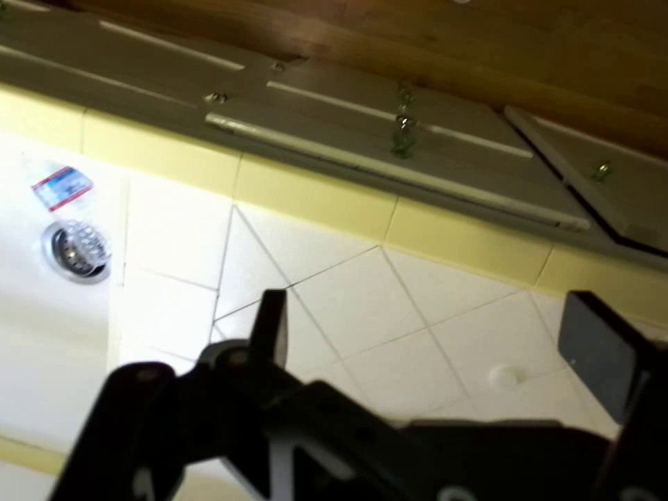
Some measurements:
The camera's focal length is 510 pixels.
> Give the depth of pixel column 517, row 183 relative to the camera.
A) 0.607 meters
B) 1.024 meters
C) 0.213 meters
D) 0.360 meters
A
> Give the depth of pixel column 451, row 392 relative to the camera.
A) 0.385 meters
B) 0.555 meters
B
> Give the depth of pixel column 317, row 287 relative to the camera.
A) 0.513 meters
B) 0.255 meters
A
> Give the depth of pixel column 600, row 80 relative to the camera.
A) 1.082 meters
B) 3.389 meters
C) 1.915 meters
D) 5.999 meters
A
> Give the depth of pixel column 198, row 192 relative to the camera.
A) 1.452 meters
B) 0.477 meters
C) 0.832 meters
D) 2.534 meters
B
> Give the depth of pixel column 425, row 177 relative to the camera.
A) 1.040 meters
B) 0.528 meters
B
